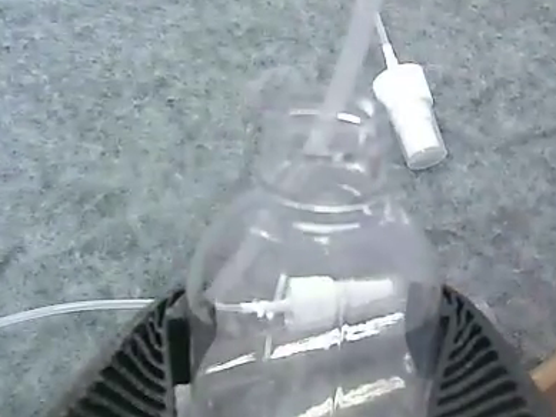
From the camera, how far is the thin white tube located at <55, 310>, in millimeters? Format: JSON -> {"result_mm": 243}
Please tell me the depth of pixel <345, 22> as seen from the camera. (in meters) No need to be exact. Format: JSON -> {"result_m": 0.31}
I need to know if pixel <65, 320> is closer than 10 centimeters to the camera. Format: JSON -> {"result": false}
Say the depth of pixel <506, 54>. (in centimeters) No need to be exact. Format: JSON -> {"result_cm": 30}
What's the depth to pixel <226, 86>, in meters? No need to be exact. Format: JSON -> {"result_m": 0.29}
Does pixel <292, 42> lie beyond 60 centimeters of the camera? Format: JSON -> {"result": false}
